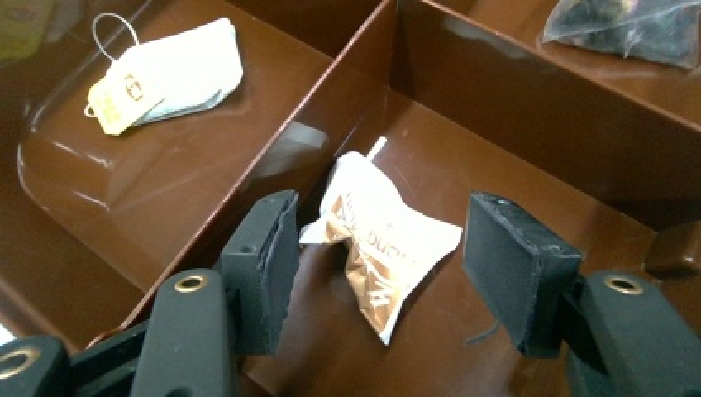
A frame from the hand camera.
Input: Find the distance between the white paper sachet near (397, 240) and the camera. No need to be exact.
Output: Approx. 0.12 meters
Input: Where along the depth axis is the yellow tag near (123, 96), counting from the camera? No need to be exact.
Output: Approx. 0.15 meters
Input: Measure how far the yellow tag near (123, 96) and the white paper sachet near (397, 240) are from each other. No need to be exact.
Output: Approx. 0.13 meters
